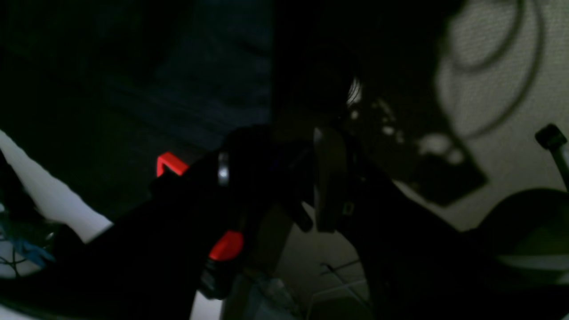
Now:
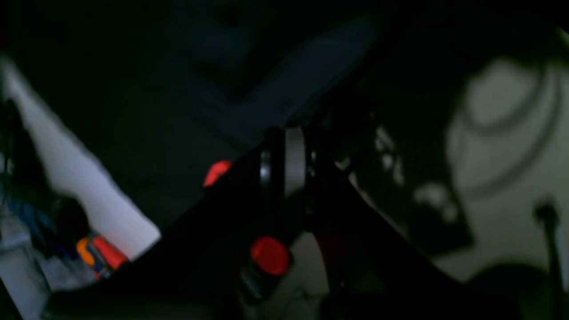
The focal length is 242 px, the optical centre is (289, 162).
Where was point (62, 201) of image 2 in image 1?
[55, 231]
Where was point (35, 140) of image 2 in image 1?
[21, 177]
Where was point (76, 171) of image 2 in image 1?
[62, 199]
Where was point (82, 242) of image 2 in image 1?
hidden
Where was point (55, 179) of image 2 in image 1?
[46, 211]
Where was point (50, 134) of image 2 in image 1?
[30, 168]
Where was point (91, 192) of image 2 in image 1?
[81, 216]
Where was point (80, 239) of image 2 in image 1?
hidden
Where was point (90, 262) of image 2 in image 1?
hidden
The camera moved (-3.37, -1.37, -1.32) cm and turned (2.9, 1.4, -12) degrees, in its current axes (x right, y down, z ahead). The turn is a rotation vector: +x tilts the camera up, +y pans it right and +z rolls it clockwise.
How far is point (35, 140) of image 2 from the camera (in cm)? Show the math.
In image 1: (21, 177)
Lens distortion: too large to triangulate
Depth ≈ 45.1 cm
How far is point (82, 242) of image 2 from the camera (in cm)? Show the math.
In image 1: hidden, so can't triangulate
Depth ≈ 40.6 cm
